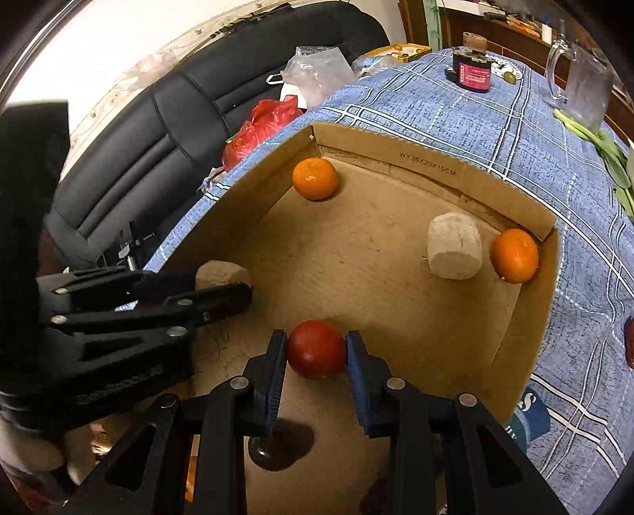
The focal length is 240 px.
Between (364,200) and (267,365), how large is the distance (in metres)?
0.13

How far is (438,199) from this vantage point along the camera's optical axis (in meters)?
0.15

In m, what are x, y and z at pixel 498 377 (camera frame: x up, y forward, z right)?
(-0.059, 0.099, 0.105)

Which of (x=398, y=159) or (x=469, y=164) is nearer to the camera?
(x=469, y=164)

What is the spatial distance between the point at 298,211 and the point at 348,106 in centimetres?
14.6

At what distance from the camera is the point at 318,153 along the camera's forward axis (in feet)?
0.65

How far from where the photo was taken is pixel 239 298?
5.17 inches

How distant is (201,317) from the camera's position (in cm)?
10.4

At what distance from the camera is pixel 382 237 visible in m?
0.15

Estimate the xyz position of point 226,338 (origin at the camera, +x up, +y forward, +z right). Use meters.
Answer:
(-0.043, 0.150, -0.057)

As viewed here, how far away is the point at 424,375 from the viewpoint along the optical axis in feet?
0.37

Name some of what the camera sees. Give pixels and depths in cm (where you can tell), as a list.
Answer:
- box (436, 168): 13.8 cm
- red tomato (316, 350): 10.7 cm
- black sofa (166, 115): 63.2 cm
- dark bottle (473, 65)

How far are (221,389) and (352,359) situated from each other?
0.178ft

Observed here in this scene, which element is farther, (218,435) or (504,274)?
(504,274)

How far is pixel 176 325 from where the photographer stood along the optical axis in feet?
0.28

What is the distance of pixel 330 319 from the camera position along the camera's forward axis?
0.14 meters

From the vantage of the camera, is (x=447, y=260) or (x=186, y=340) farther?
(x=447, y=260)

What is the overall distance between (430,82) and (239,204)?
298 mm
